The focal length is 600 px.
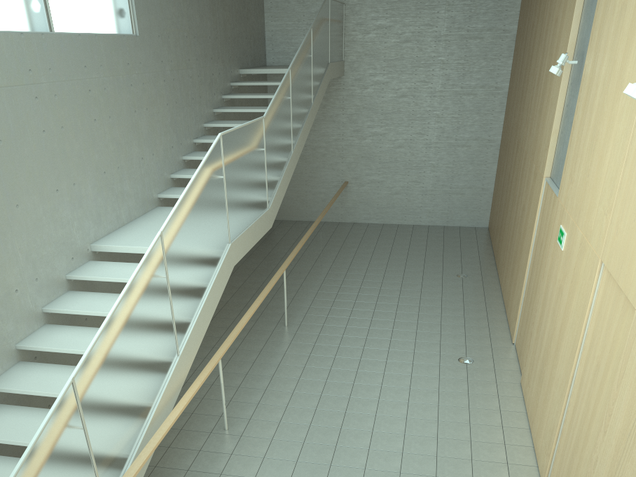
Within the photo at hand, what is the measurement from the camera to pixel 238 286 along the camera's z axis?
995 cm

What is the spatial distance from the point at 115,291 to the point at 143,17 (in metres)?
3.22

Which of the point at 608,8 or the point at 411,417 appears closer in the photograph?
the point at 608,8

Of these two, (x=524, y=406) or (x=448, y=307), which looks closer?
(x=524, y=406)

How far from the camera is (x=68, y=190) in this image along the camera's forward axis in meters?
6.21

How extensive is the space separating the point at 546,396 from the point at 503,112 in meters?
8.46

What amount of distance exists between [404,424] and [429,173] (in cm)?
814

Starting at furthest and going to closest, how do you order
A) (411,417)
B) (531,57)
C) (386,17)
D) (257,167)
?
(386,17) > (531,57) > (257,167) > (411,417)

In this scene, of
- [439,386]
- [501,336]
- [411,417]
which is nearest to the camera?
[411,417]

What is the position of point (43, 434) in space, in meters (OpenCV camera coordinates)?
(-1.51, 1.03, 3.08)

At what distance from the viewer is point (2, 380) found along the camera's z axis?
4.88 meters

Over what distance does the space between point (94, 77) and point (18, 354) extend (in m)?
3.05

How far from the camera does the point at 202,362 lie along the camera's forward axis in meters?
7.28

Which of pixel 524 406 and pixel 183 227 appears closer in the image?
pixel 183 227

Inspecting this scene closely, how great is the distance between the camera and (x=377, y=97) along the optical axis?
1312 centimetres

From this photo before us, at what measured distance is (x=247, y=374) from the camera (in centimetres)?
697

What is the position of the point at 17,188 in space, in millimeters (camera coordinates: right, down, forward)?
(-2592, -410, 5426)

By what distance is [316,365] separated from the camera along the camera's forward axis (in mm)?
7168

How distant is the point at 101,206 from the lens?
6.81 m

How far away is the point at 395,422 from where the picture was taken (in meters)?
5.93

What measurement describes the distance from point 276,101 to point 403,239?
5263 mm

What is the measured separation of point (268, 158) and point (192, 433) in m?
3.50

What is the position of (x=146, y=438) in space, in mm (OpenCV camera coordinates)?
(-1296, 1459, 4254)
